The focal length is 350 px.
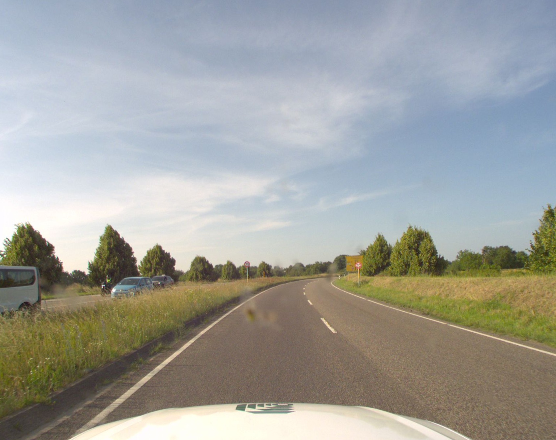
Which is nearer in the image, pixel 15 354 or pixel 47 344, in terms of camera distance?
pixel 15 354

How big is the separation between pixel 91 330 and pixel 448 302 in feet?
44.7

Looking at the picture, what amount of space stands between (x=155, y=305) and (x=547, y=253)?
19.2 metres

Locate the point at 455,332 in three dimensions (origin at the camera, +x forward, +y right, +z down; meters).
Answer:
(9.30, 4.70, 2.95)

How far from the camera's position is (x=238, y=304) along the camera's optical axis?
60.3 ft

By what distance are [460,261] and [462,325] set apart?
2890 inches

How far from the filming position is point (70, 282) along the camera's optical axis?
1981 inches

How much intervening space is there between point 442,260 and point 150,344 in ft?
99.0

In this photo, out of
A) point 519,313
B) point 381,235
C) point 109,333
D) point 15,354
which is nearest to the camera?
point 15,354

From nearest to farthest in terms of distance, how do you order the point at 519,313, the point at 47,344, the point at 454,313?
the point at 47,344
the point at 519,313
the point at 454,313

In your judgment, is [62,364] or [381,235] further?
[381,235]

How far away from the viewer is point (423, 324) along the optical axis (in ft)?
35.6

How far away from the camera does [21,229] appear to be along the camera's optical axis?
117 feet

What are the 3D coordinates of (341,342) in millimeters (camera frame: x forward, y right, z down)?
(7733, 1415, 2723)

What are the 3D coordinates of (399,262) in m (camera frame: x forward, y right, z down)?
(32.44, 10.93, 3.95)

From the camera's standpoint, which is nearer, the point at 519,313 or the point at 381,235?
the point at 519,313

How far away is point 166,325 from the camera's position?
8380mm

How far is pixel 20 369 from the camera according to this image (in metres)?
4.24

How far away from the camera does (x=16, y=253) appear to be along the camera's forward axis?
112 feet

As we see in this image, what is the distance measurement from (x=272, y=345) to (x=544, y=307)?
8.64m

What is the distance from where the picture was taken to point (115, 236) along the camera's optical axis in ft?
169

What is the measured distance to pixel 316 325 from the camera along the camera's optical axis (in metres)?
10.5

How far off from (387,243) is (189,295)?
3790cm
